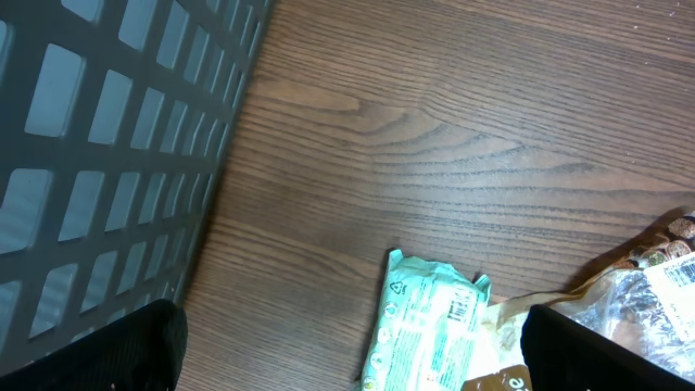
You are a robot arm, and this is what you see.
(1) From the camera's view, which way should the gripper move to reach the teal packet @ (432, 304): left or right?
Solution: Right.
(2) Is a rightward sweep from the image centre the one that risks meeting the grey basket @ (126, 71)?
Solution: No.
(3) To drag the grey basket @ (126, 71) away from the centre of the photo, which way should it be pulled, right or left?
Solution: Left.
